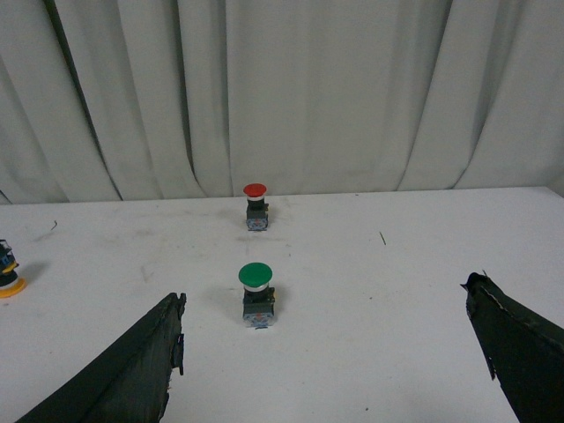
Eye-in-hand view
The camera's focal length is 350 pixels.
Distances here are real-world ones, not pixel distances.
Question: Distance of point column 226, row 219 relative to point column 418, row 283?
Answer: About 13.5 inches.

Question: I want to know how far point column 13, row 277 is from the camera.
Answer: About 19.4 inches.

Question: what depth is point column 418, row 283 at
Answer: About 19.4 inches.

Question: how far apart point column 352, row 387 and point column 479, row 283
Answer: About 12.3 inches.

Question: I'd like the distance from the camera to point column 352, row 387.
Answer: About 14.2 inches.

